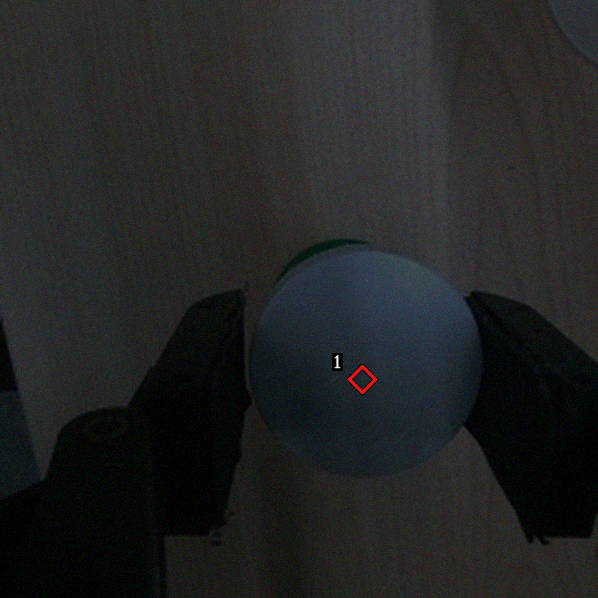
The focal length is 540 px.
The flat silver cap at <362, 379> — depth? roughly 8.8 centimetres
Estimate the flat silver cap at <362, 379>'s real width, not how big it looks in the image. roughly 3.9 centimetres
